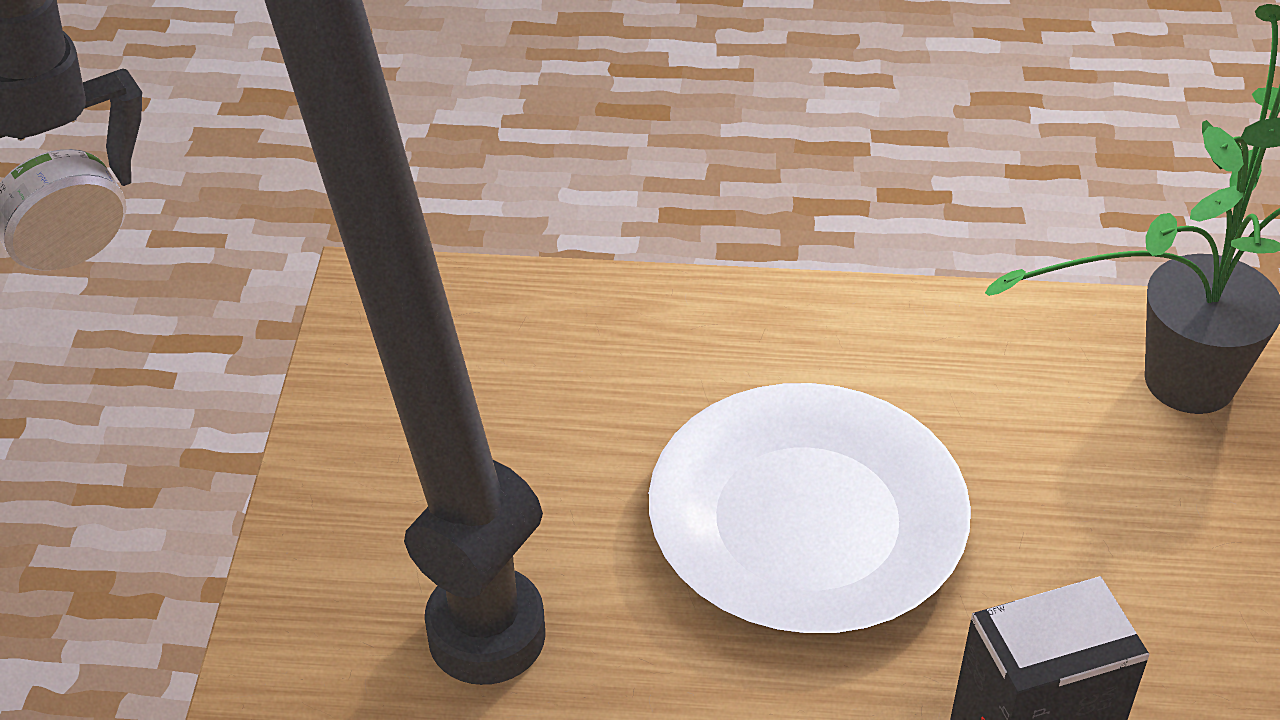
Query: Depth reading at the plate at column 809, row 508?
1: 1.36 metres
2: 0.62 metres
Result: 1
Query: Distance of the plate at column 809, row 508 relative to the can at column 59, row 209?
1: 0.14 metres
2: 0.28 metres
3: 0.07 metres
4: 0.57 metres
Result: 4
Query: How far is the spot at column 1261, row 126 away from the spot at column 839, row 603?
1: 0.12 metres
2: 0.81 metres
3: 0.23 metres
4: 0.43 metres
Result: 4
Query: Looking at this photo, what's the depth of the can at column 59, row 209?
1: 5.40 metres
2: 1.99 metres
3: 3.28 metres
4: 1.21 metres
Result: 4
Query: If you stretched a string from the spot at column 824, row 411 straight to the spot at column 501, row 372, how long would it be?
1: 0.26 metres
2: 0.55 metres
3: 0.18 metres
4: 0.38 metres
Result: 1
Query: Quick one: depth of the spot at column 855, row 492?
1: 0.65 metres
2: 0.15 metres
3: 1.37 metres
4: 0.31 metres
Result: 3
